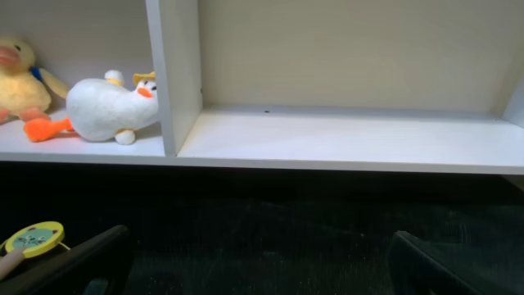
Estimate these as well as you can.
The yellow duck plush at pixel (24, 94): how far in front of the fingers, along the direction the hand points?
29.1 cm in the pointing direction.
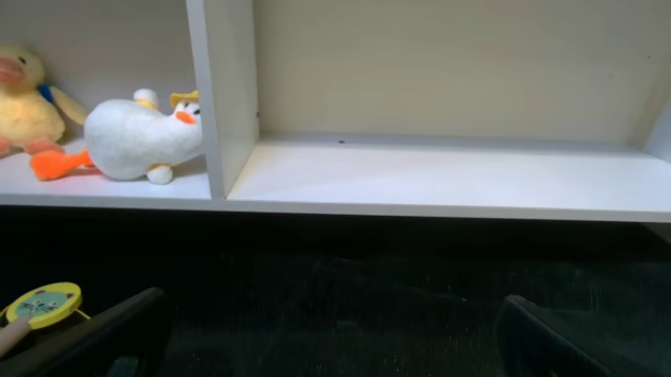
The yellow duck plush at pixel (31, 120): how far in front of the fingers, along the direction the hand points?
29.1 cm in the pointing direction.
